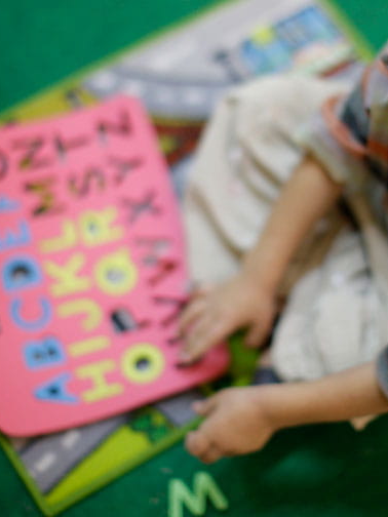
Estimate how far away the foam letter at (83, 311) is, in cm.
91.4
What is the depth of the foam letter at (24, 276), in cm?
92.8
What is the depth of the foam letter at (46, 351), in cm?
89.2
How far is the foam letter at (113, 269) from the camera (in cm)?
93.5
